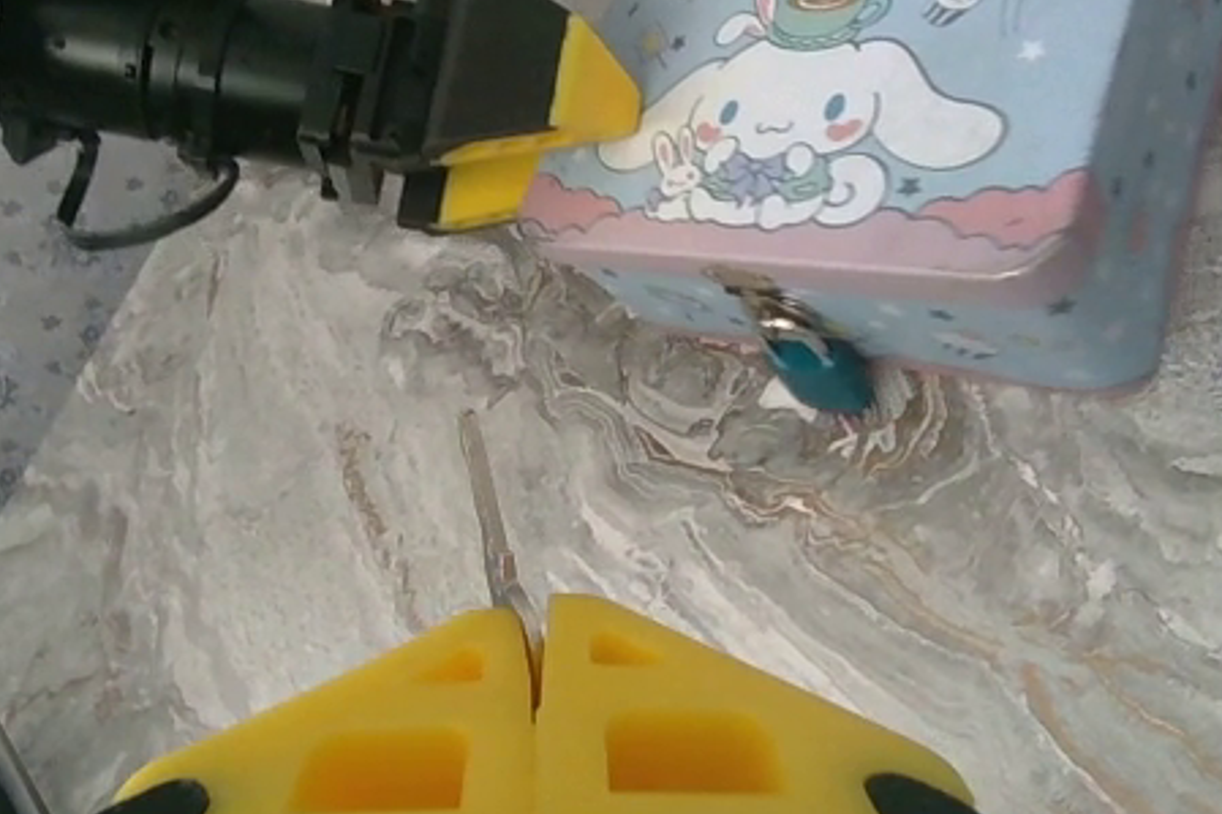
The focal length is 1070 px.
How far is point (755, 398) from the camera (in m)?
0.344
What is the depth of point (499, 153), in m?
0.295
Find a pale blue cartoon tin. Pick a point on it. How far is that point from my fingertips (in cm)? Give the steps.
Where the fingertips would meet: pixel (533, 658), depth ≈ 9.4 cm
Pale blue cartoon tin: pixel (932, 80), depth ≈ 23.9 cm
Forward = object depth − fingertip depth = 23.9 − 9.4 = 14.5 cm
Right of the fingertips ≈ 9.2 cm
Down from the fingertips ≈ -7.5 cm
Distance = √(forward² + right² + down²) = √(14.5² + 9.2² + (-7.5)²) = 18.7 cm
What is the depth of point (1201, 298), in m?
0.268
